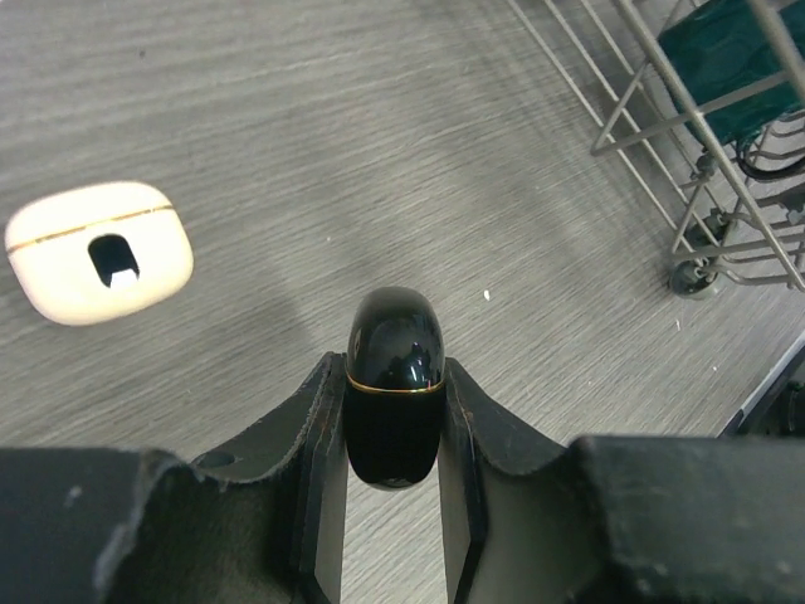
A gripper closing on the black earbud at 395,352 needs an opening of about 2.2 centimeters.
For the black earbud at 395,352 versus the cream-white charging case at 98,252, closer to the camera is the black earbud.
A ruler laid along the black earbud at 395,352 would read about 5.0 centimeters.
